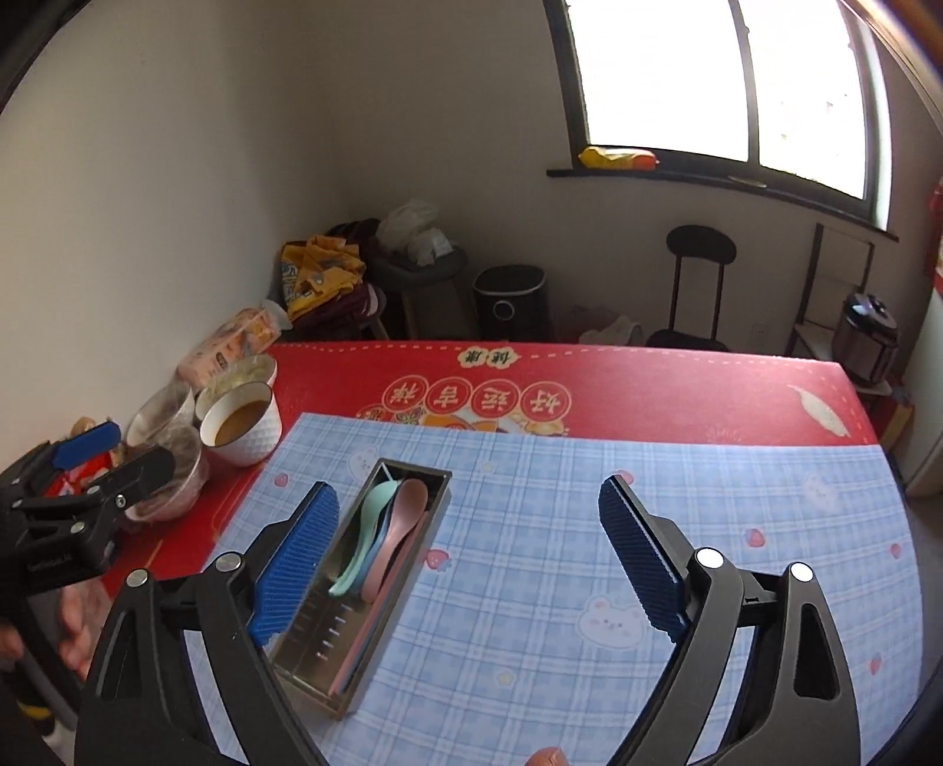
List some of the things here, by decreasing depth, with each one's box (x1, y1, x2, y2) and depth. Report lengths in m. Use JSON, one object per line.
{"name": "black trash can", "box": [473, 265, 552, 342], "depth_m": 1.078}
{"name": "dark stool", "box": [368, 248, 474, 339], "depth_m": 1.032}
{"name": "dark stool", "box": [646, 225, 737, 352], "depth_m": 0.884}
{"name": "orange tissue pack", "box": [177, 308, 281, 391], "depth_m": 0.737}
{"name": "clear plastic bowl", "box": [125, 378, 195, 448], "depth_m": 0.558}
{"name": "white paper cup", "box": [200, 382, 282, 467], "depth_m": 0.481}
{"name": "pink spoon", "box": [361, 478, 428, 603], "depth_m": 0.387}
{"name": "mint green spoon", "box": [328, 480, 400, 597], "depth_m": 0.363}
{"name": "gray plastic cutlery tray", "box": [269, 458, 451, 720], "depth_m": 0.276}

